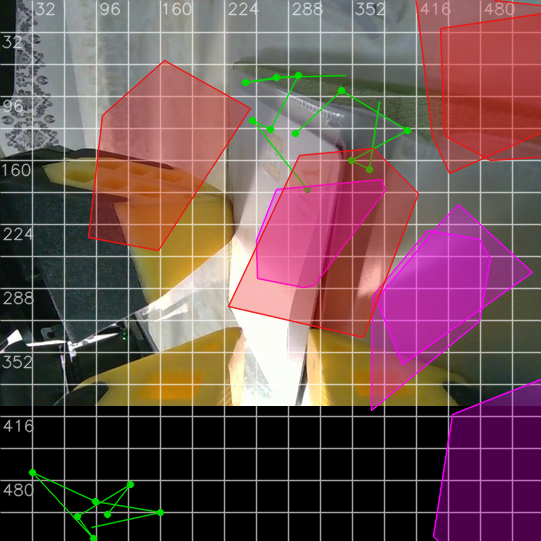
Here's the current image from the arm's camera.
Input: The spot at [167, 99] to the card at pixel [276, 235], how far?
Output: 12.1 centimeters
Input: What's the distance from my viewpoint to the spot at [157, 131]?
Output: 22.3 centimeters
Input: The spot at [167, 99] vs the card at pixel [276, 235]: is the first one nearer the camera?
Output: No
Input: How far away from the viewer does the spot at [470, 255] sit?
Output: 6.6 centimeters
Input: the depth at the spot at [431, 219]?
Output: 7.1 centimeters
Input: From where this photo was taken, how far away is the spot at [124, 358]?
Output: 38.4 centimeters
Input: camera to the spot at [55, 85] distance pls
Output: 57.8 centimeters
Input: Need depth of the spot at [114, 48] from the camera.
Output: 29.0 centimeters
